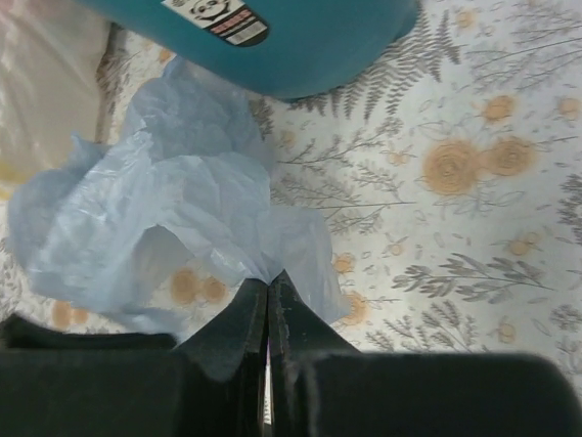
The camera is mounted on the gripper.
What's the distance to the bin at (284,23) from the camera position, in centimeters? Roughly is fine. 27 cm
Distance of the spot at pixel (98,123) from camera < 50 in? yes
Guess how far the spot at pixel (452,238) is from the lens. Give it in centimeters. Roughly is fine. 35 cm
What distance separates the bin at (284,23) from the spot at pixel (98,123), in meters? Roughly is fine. 0.38 m
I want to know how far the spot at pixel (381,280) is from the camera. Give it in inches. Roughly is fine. 15 in
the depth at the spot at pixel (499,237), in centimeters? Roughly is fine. 33 cm
